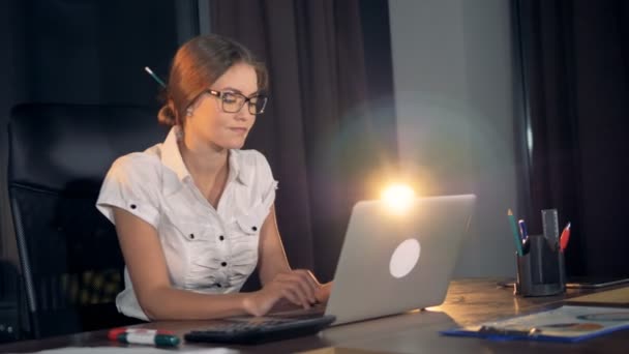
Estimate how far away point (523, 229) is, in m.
2.334
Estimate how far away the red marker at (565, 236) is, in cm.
233.6
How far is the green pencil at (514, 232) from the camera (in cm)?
227.7
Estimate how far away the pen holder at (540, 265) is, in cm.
225.0
